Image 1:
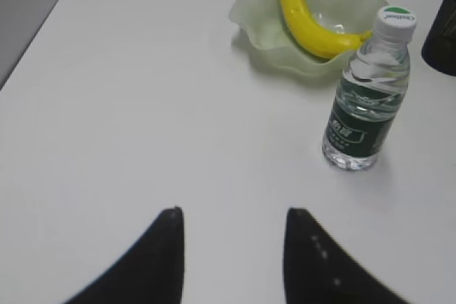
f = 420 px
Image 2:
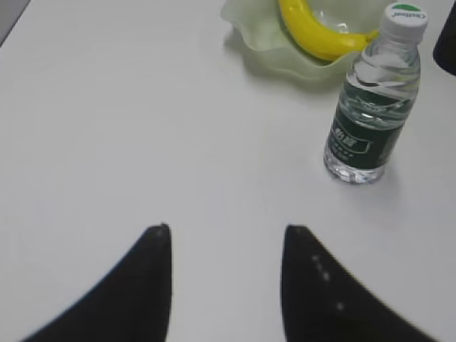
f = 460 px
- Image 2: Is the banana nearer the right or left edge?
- Right.
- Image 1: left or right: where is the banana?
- Right.
